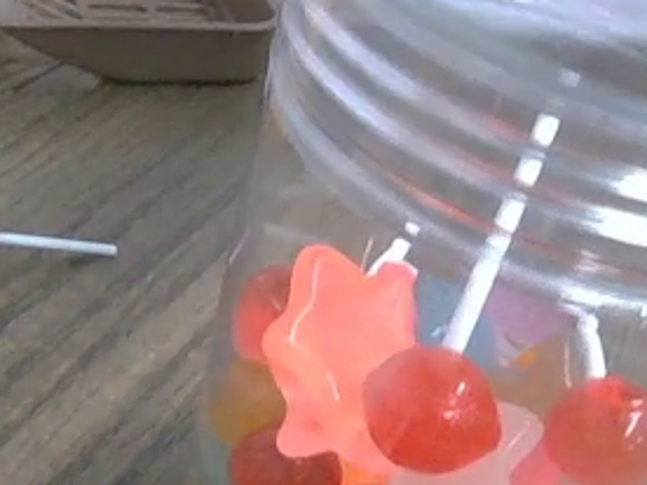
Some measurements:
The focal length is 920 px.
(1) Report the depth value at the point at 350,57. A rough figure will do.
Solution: Roughly 8 cm from the viewpoint.
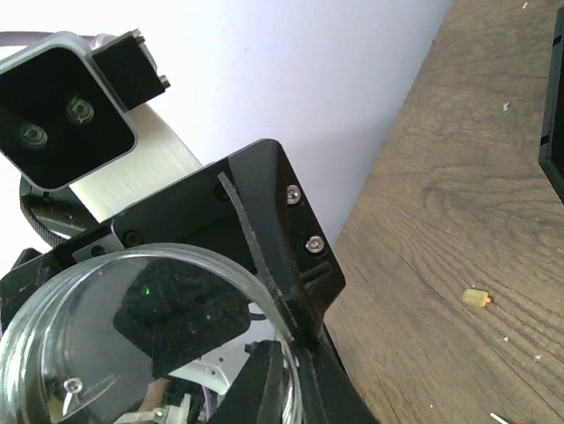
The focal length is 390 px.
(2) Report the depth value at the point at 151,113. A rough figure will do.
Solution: Roughly 16 cm from the viewpoint.
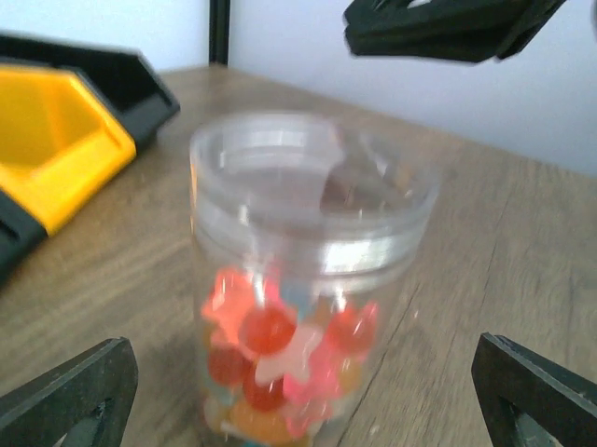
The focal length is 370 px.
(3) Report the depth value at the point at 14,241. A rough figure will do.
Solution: Roughly 18 cm from the viewpoint.
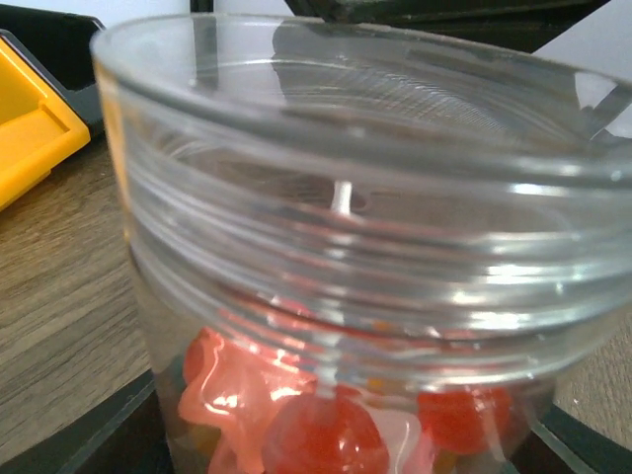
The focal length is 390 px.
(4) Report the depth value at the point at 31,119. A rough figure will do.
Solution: Roughly 21 cm from the viewpoint.
